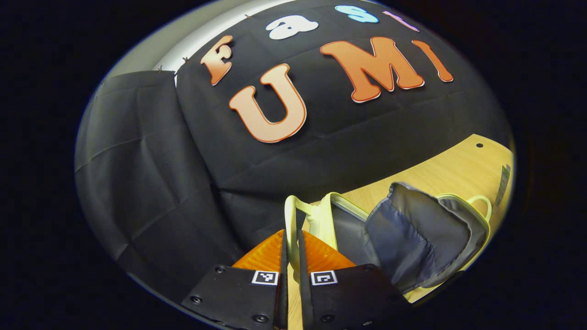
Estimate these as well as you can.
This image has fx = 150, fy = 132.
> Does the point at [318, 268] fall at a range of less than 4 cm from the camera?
nope
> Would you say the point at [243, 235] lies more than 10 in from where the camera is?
yep
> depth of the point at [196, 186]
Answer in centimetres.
about 52.7 cm
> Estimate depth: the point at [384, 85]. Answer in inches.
about 13.8 in
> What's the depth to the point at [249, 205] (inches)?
about 26.7 in
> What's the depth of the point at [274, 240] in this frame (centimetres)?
about 10.9 cm
